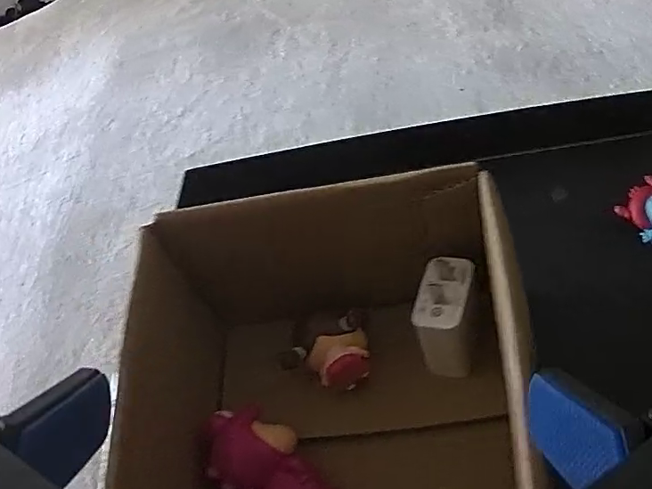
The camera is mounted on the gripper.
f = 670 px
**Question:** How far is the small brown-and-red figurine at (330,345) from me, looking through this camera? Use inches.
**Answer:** 12 in from the camera.

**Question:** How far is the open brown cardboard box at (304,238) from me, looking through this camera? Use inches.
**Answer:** 11 in from the camera.

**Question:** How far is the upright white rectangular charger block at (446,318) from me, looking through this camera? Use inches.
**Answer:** 10 in from the camera.

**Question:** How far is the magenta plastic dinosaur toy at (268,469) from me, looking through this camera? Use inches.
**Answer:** 10 in from the camera.

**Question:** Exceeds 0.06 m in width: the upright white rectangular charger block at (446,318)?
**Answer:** No

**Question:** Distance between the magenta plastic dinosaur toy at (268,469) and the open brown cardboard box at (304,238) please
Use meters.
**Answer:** Close to 0.10 m.

